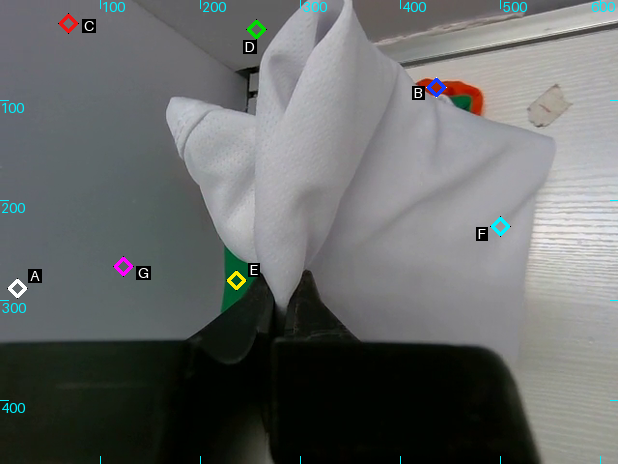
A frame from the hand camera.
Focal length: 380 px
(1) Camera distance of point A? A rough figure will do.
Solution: about 25 cm
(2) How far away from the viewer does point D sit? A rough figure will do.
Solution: about 35 cm
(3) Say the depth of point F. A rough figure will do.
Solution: about 25 cm
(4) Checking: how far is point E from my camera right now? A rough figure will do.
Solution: about 35 cm
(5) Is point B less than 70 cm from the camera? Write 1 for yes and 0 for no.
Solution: 1
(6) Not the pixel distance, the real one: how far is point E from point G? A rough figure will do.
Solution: about 10 cm
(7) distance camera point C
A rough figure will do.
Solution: about 27 cm
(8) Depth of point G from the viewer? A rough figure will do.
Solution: about 32 cm
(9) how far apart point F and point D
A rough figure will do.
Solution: about 28 cm
